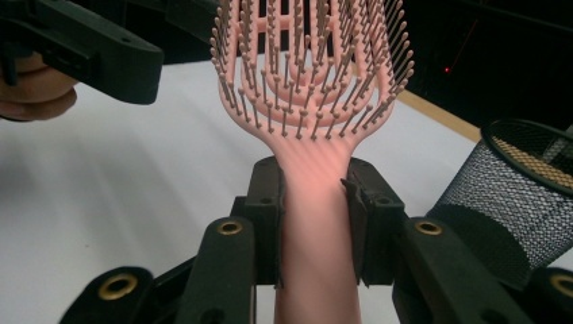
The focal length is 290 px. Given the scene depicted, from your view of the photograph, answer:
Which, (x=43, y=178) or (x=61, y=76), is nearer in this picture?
(x=61, y=76)

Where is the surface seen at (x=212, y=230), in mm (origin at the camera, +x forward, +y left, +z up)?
(67, 17, -16)

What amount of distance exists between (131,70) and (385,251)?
0.11 metres

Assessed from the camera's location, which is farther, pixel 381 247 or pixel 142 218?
pixel 142 218

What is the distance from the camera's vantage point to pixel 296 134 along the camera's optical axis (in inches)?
3.64

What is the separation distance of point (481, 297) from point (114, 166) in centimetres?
27.2

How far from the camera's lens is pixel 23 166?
0.774 feet

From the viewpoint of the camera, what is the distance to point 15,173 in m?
0.23

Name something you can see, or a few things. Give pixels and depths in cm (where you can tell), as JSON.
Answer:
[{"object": "mesh cup", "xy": [514, 196]}, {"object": "handle", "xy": [314, 203], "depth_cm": 8.7}]

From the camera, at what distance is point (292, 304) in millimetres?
78

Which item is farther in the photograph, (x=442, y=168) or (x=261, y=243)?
(x=442, y=168)

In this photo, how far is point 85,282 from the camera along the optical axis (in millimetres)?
175

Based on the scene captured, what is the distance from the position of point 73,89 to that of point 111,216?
0.09m

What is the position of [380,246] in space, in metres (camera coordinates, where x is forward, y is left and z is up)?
(0.073, -0.024, -0.021)

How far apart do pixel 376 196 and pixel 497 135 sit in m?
0.19

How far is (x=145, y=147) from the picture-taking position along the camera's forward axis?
27.6cm

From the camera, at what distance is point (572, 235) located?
6.89 inches

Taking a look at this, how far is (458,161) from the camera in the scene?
346 millimetres
